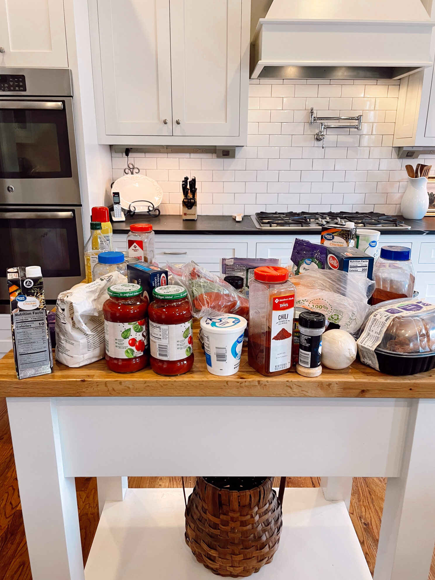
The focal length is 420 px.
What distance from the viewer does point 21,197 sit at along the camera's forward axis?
8.28 feet

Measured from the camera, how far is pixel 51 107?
7.82ft

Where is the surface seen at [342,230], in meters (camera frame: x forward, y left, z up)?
(1.26, -0.38, 0.18)

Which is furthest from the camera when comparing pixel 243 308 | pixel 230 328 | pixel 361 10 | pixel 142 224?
pixel 361 10

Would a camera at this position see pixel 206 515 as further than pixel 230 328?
Yes

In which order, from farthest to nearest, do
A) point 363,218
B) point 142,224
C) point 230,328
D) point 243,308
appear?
point 363,218
point 142,224
point 243,308
point 230,328

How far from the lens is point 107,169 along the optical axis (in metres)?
3.08

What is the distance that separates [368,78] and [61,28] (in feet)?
6.79

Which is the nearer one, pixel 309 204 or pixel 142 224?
pixel 142 224

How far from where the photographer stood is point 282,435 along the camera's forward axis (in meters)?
0.97

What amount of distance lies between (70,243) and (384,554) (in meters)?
2.24

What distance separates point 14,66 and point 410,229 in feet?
8.40

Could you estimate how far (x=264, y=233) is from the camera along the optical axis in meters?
2.70

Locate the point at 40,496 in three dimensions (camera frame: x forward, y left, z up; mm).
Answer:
(971, 412, -480)

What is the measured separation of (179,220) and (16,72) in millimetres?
1312

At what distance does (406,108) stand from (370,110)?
0.26 meters

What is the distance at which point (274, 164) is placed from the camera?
3.20 m

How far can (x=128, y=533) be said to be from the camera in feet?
5.00

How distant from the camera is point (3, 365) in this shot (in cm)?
95

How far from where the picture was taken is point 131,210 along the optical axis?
3082mm

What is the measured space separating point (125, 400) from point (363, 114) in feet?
9.76

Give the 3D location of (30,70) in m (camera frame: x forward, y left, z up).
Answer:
(2.32, 1.04, 1.22)
